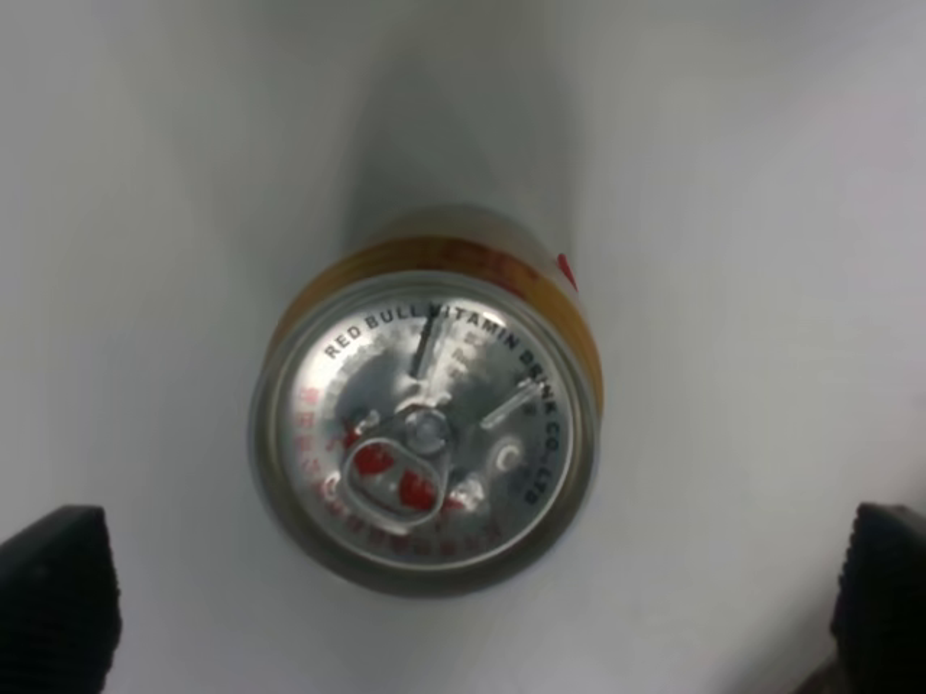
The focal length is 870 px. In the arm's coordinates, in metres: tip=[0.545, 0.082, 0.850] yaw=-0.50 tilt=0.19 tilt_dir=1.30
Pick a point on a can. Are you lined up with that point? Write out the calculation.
Can: pixel (426, 418)
Where the gripper would land: (494, 495)
Error right in the image ≈ -0.011 m
Error up in the image ≈ 0.014 m
Image right, in the arm's axes = (cos(yaw), sin(yaw)) = (cos(-0.50), sin(-0.50)) = (0.878, -0.479)
Image up, in the arm's axes = (-sin(yaw), cos(yaw)) = (0.479, 0.878)
Move = error right × image right + error up × image up = -0.011 × (0.878, -0.479) + 0.014 × (0.479, 0.878) = (-0.003, 0.018) m
Goal = tip + move = (0.545, 0.082) + (-0.003, 0.018) = (0.542, 0.100) m
Distance to move = √((-0.003)² + 0.018²) = 0.018 m
Lined up (within 0.02 m)? 0.018 < 0.02, so yes
